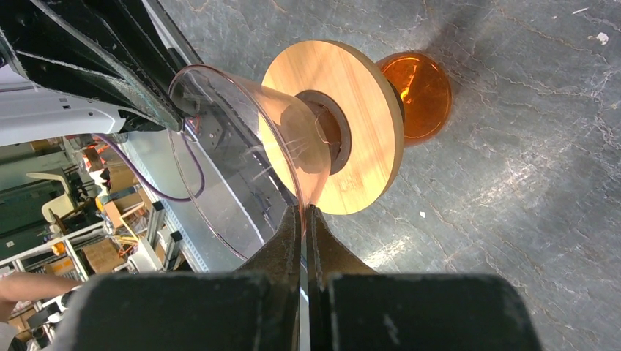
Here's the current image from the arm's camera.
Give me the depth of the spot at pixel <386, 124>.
Approximately 17.7 centimeters.

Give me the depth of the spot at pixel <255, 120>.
Approximately 18.1 centimeters.

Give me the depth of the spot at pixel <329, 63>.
Approximately 19.0 centimeters.

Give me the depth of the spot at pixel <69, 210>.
Approximately 398.5 centimeters.

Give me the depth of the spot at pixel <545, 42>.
Approximately 22.6 centimeters.

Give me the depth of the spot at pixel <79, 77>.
Approximately 17.2 centimeters.

